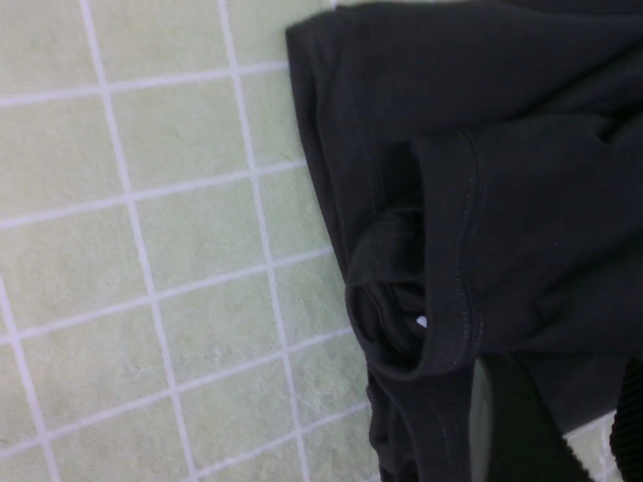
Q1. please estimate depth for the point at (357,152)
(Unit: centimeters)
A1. Approx. 25.4 cm.

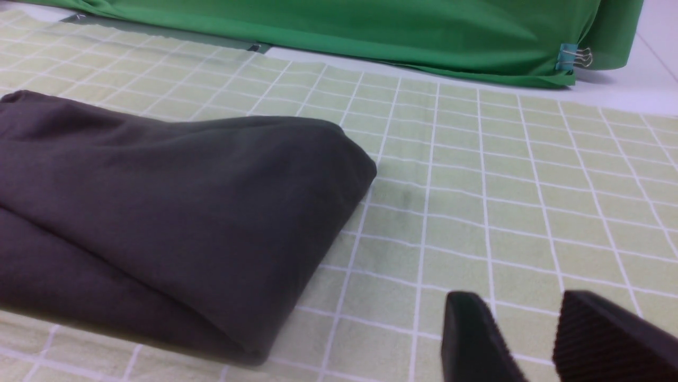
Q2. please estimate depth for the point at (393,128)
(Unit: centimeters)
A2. Approx. 50.1 cm.

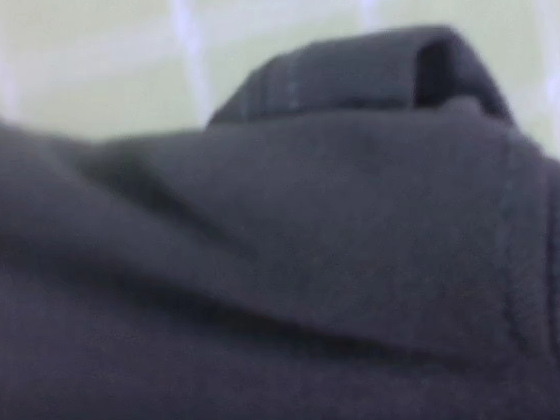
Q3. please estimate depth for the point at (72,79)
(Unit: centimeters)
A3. Approx. 23.5 cm.

